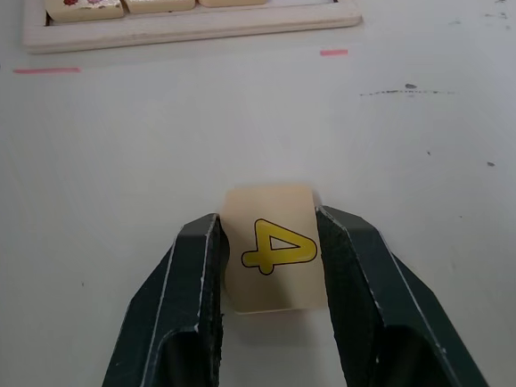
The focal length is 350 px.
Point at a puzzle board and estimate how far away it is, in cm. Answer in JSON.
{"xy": [290, 10], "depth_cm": 13.7}
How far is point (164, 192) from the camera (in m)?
0.108
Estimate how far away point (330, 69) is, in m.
0.132
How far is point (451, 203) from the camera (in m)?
0.112
